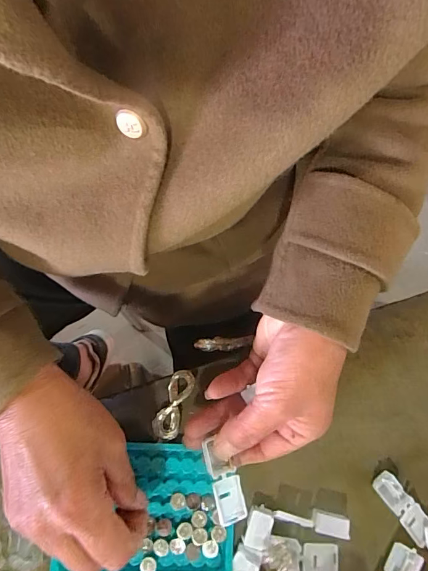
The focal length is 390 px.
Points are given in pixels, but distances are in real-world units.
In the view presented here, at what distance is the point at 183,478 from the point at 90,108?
26.3 centimetres

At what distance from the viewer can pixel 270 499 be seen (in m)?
0.30

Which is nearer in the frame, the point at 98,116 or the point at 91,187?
the point at 98,116

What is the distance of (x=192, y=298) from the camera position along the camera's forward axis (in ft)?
1.41

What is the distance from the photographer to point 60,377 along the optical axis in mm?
257

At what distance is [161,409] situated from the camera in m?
0.31

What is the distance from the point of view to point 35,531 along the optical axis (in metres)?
0.23

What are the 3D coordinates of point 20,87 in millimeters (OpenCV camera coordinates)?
(-86, -88, 168)

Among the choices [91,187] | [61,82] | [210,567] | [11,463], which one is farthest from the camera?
[210,567]

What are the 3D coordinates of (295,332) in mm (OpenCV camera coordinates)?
(51, 29, 241)

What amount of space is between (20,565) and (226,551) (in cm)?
15.0

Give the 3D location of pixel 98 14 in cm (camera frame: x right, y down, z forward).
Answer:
(-4.7, -11.1, 15.5)

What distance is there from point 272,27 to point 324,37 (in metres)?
0.02

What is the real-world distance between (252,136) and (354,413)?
24.2 centimetres

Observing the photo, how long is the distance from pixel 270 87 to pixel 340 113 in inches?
1.30

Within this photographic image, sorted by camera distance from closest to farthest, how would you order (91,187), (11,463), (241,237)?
(91,187), (11,463), (241,237)

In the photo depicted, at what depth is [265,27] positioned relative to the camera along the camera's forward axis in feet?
0.53

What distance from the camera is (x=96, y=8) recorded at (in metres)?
0.15

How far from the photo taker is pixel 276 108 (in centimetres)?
17.0

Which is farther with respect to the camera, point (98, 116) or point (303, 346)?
point (303, 346)

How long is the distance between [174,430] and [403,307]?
0.22 meters

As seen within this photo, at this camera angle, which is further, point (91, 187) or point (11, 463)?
point (11, 463)

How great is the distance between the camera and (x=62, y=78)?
129 mm
